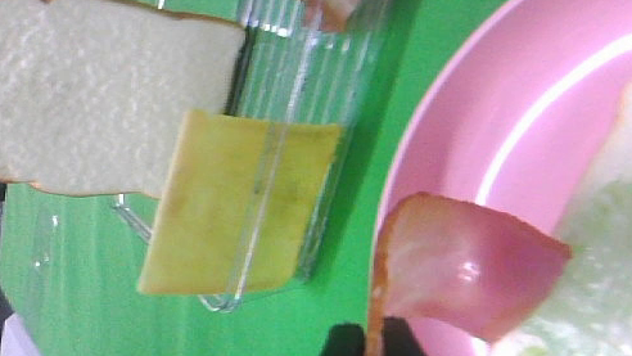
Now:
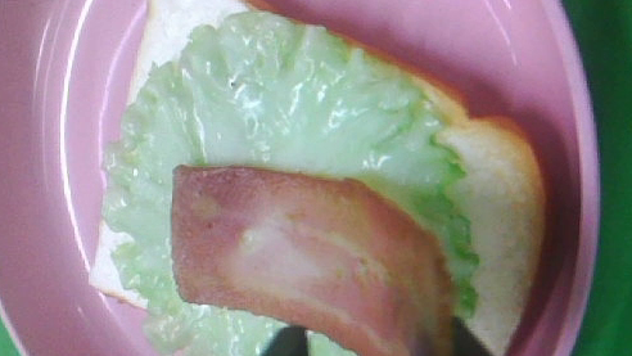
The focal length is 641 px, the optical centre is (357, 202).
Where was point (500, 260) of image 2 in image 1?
out of view
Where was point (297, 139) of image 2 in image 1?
out of view
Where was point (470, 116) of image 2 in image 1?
out of view
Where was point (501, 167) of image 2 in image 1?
out of view
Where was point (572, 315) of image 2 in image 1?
out of view
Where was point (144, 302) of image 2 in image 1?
out of view
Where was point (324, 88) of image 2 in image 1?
out of view
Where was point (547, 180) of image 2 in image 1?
out of view
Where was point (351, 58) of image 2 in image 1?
out of view
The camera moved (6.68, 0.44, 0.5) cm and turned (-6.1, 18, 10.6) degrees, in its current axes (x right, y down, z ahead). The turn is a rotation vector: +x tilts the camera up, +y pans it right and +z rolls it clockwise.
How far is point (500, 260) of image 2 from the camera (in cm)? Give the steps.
Same point in image 1: out of view, so can't triangulate
Depth by eye ≈ 14.6 cm
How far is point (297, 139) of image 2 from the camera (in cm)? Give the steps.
Same point in image 1: out of view, so can't triangulate
Depth by eye ≈ 16.4 cm
